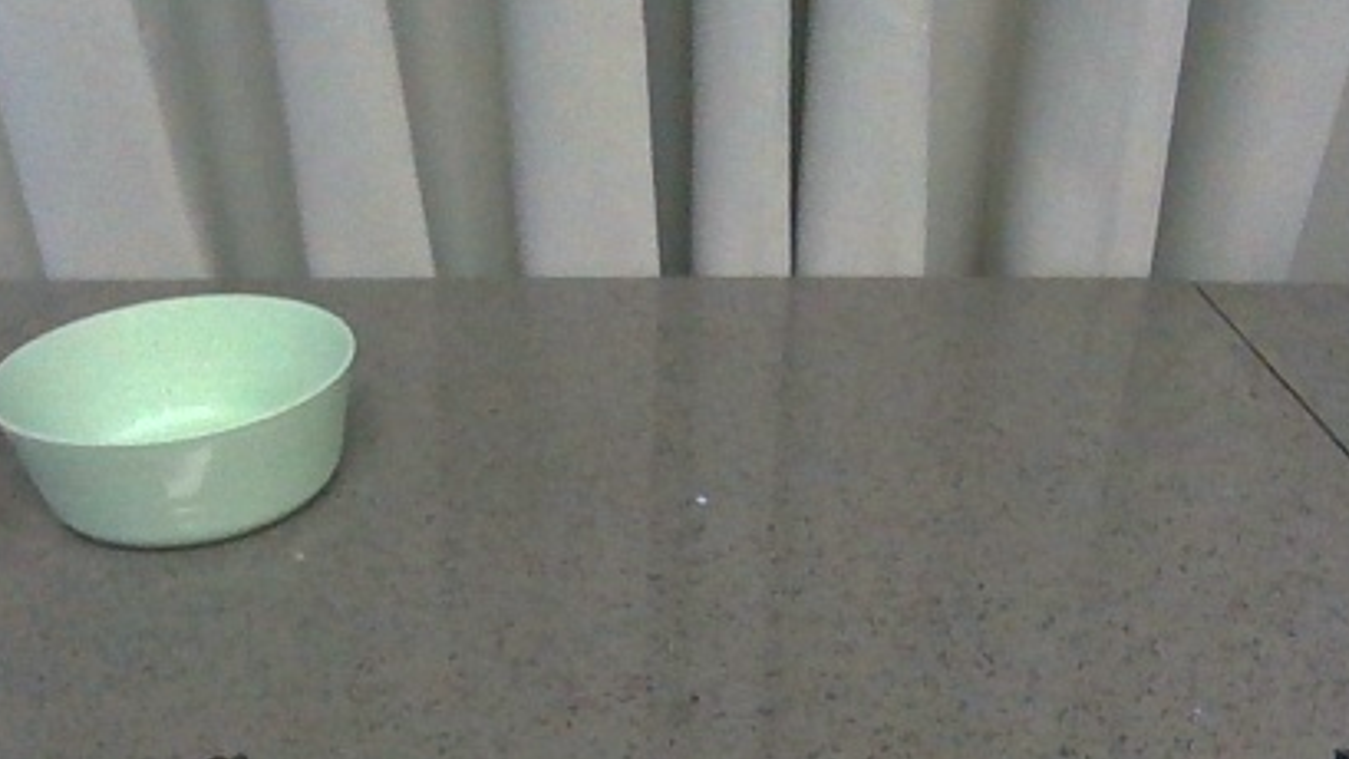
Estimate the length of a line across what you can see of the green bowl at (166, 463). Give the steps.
Physical size ≈ 10.0 cm
Edge pixels: (13, 442), (344, 401)
Size in pixels = √((344 − 13)² + (442 − 401)²) = 334 px
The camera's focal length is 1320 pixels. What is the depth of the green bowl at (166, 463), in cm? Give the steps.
Distance from the camera = focal length × physical size ÷ size in pixels = 1320 × 10.0 ÷ 334 = 39.5 cm
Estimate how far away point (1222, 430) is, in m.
0.49
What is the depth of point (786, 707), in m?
0.35
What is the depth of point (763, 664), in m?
0.37
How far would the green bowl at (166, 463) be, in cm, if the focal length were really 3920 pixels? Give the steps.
Distance from the camera = focal length × physical size ÷ size in pixels = 3920 × 10.0 ÷ 334 = 117.4 cm
